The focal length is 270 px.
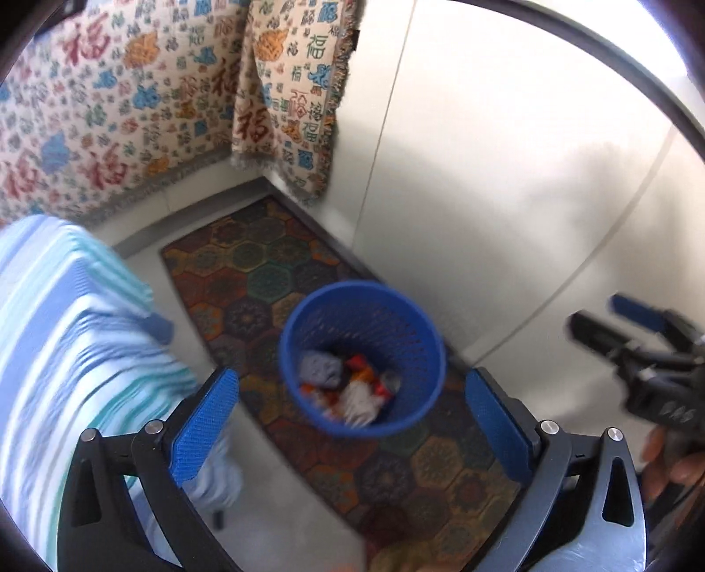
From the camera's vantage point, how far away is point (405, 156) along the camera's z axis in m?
0.435

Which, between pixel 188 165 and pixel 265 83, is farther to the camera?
pixel 188 165

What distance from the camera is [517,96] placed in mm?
241

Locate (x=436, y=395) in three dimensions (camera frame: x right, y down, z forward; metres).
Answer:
(0.122, 0.144, 0.346)

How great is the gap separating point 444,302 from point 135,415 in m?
0.546

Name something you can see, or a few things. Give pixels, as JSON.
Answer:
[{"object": "blue mesh waste basket", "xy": [423, 352]}]

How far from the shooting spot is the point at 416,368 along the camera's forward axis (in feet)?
1.488

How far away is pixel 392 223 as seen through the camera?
0.546 metres

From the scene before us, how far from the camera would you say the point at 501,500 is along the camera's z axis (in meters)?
0.435

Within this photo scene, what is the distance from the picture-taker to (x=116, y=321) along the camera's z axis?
200 mm

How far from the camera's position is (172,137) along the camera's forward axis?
0.495 m

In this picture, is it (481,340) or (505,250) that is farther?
(481,340)

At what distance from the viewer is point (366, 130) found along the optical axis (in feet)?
1.514

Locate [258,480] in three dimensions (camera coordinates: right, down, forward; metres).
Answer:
(-0.183, 0.378, 0.426)

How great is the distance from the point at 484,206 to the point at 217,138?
0.692 meters

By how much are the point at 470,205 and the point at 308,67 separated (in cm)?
41.3

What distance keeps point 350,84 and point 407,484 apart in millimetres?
827

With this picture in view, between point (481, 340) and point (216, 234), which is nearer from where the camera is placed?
point (481, 340)
